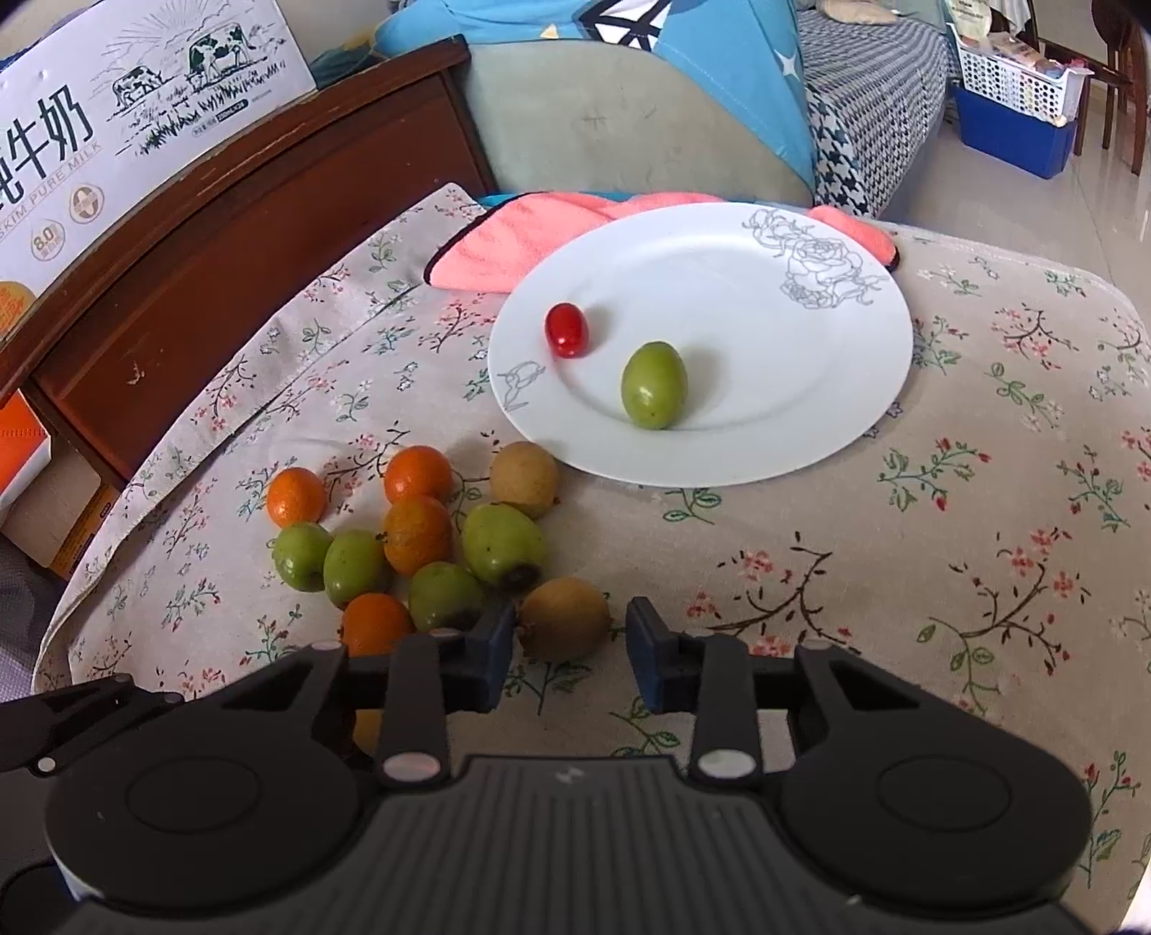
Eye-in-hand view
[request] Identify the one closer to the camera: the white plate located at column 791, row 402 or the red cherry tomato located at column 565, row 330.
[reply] the white plate
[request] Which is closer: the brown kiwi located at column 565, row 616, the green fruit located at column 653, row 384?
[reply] the brown kiwi
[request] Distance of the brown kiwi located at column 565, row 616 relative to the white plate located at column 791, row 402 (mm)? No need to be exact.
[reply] 125 millimeters
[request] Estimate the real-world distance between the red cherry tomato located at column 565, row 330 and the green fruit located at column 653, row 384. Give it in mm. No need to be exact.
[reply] 65 millimeters
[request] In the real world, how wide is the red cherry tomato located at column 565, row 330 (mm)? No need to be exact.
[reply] 21 millimeters
